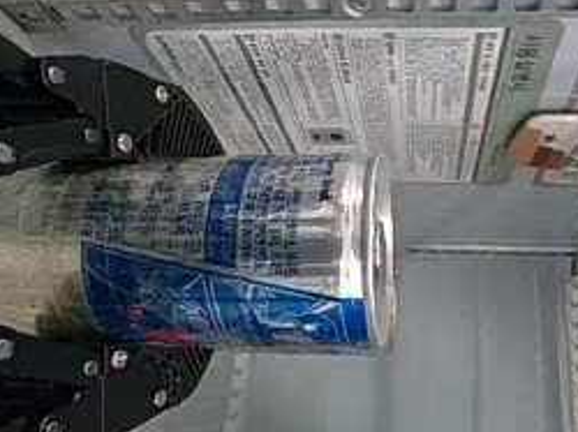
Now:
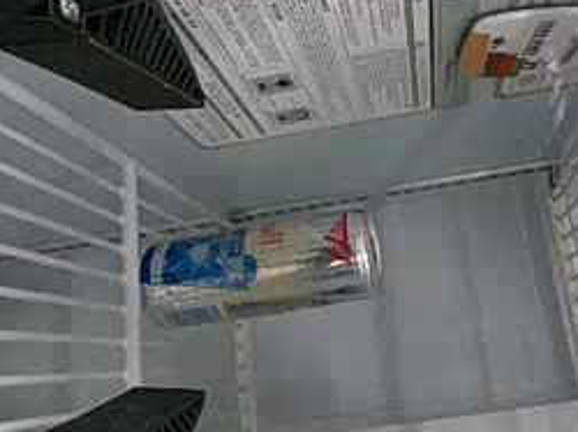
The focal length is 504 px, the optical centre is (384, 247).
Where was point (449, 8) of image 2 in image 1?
[509, 101]
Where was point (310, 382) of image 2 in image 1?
[300, 421]
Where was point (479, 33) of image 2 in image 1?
[533, 127]
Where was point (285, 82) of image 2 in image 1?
[338, 136]
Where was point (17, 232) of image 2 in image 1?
hidden
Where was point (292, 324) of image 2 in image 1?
[293, 359]
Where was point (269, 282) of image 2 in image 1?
hidden
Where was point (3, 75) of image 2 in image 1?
hidden
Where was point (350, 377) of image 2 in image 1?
[339, 424]
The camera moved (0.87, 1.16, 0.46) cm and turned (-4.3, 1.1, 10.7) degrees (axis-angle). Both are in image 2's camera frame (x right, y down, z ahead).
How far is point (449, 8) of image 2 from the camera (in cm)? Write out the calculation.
In image 1: (509, 101)
Lens distortion: small
Without the rotation = (509, 101) rotated by (4.3, -1.1, -10.7) degrees = (469, 39)
Shift in y = 39 - 8 = 31 px
Pixels from centre = 39 - 247 = -208 px
Depth = (focal length · move down - pixels from centre · move ahead) / shift = (504 · 1.16 - (-208) · 0.46) / 31 = (584.64 - (-95.68)) / 31 = 680.32 / 31 = 21.9 cm
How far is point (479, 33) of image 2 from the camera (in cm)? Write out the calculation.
In image 1: (533, 127)
Lens distortion: small
Without the rotation = (533, 127) rotated by (4.3, -1.1, -10.7) degrees = (497, 62)
Shift in y = 62 - 33 = 29 px
Pixels from centre = 62 - 247 = -185 px
Depth = (focal length · move down - pixels from centre · move ahead) / shift = (504 · 1.16 - (-185) · 0.46) / 29 = (584.64 - (-85.1)) / 29 = 669.74 / 29 = 23.1 cm
